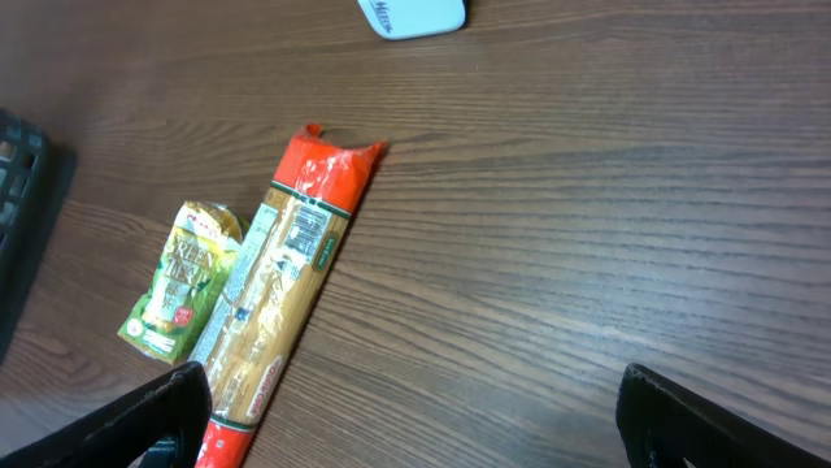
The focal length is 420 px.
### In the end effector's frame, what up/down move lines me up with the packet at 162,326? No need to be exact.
down 6 in

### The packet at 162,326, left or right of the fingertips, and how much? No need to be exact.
left 8 in

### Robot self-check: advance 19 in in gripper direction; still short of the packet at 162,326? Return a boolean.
false

